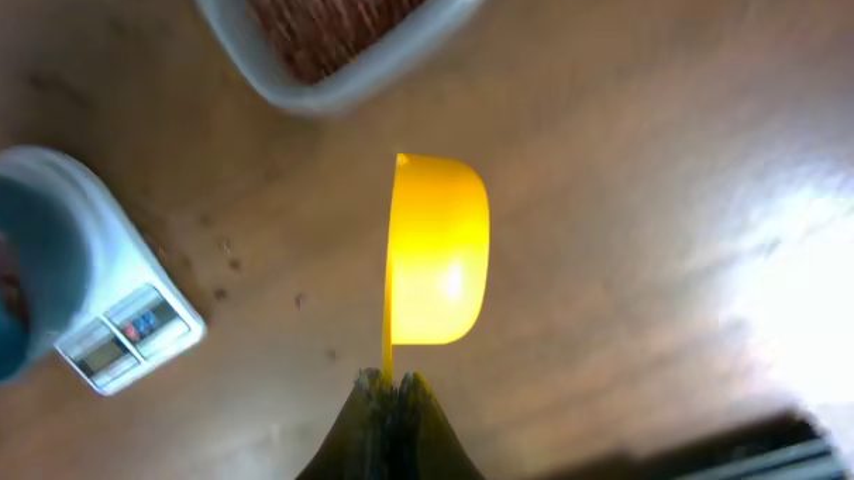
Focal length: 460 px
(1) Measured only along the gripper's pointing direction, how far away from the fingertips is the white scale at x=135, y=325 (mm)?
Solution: 260 millimeters
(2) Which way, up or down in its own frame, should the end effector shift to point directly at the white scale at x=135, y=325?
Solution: down
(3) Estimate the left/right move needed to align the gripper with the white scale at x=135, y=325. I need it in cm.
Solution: 23.8 centimeters left
